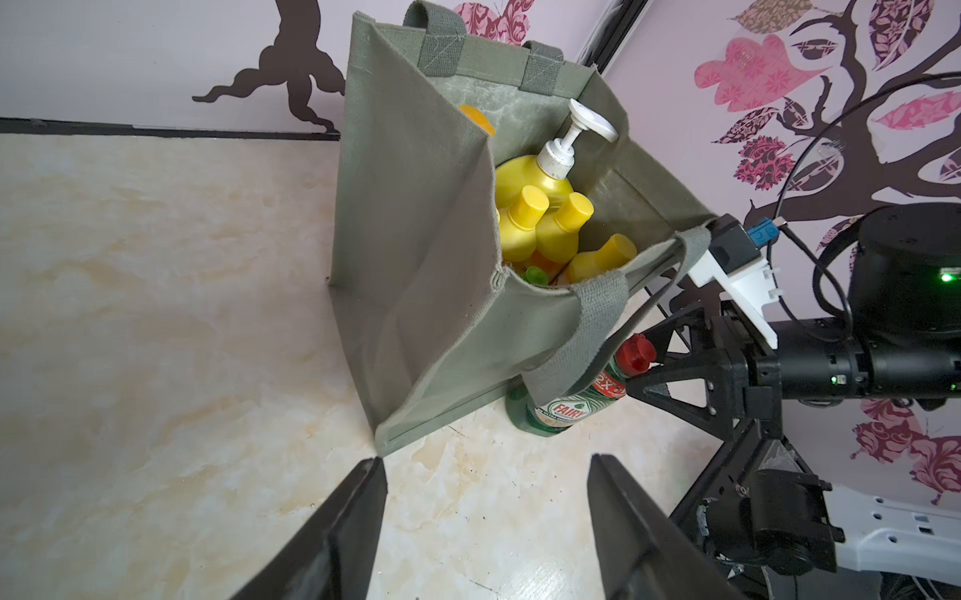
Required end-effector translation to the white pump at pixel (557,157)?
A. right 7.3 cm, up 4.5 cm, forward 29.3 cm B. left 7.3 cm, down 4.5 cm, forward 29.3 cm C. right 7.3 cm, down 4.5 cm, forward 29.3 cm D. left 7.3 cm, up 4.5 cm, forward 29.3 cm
A
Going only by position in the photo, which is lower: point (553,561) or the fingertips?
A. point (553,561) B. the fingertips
A
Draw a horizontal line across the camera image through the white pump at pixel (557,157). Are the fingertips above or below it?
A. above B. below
B
